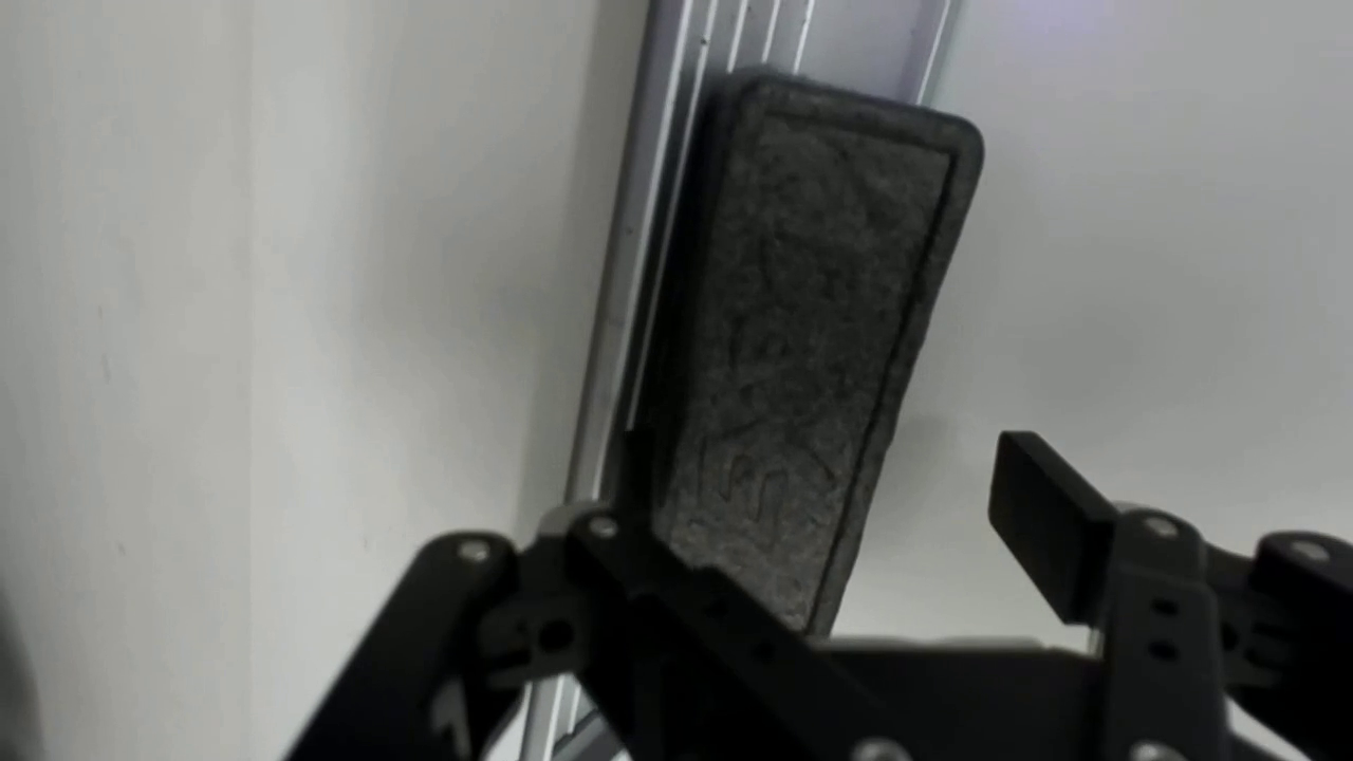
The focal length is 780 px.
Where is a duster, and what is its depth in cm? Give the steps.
Position in the image: (814, 318)
Edges: (657, 306), (906, 386)
Span in pixels = √((906 - 657)² + (386 - 306)²) = 262 px
True span ≈ 5.5 cm
Distance from the camera = focal length × true span / span in pixels = 780 × 5.5 / 262 = 16.4 cm
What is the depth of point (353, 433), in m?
0.34
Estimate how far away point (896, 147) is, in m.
0.15
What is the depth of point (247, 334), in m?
0.37
